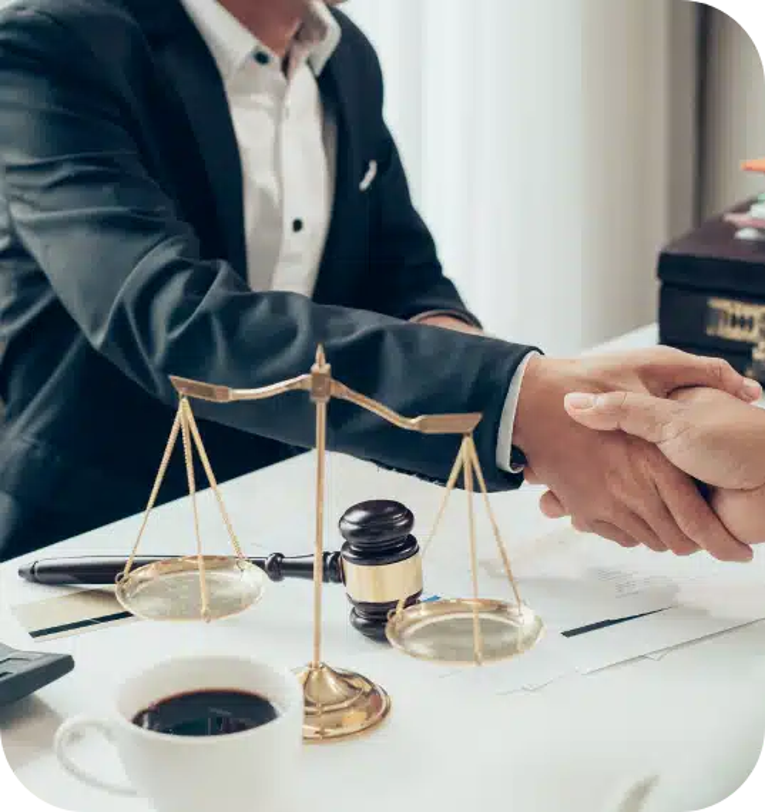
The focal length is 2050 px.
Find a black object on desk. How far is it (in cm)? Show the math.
Location: (352, 567)
Endpoints: (19, 573), (420, 561)
Span in pixels = sqrt((420 - 19)^2 + (573 - 561)^2) = 401 px
Real span: about 25.4 cm
Depth = focal length * real span / span in pixels = 2050 * 25.4 / 401 = 129.9 cm
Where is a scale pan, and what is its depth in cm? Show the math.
Location: (459, 630)
Endpoints: (386, 631), (543, 628)
Span in pixels = sqrt((543 - 386)^2 + (631 - 628)^2) = 157 px
Real span: about 9.2 cm
Depth = focal length * real span / span in pixels = 2050 * 9.2 / 157 = 120.1 cm
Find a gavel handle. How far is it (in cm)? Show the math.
Location: (116, 564)
Endpoints: (19, 570), (341, 564)
Span in pixels = sqrt((341 - 19)^2 + (570 - 564)^2) = 322 px
Real span: about 21.4 cm
Depth = focal length * real span / span in pixels = 2050 * 21.4 / 322 = 136.2 cm
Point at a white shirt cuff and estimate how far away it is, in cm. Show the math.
Location: (510, 418)
Endpoints: (502, 469), (530, 352)
Span in pixels = sqrt((530 - 502)^2 + (469 - 352)^2) = 120 px
Real span: about 8.1 cm
Depth = focal length * real span / span in pixels = 2050 * 8.1 / 120 = 138.4 cm
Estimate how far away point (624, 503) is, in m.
1.414
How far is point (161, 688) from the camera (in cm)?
111.4
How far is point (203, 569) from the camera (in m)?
1.249
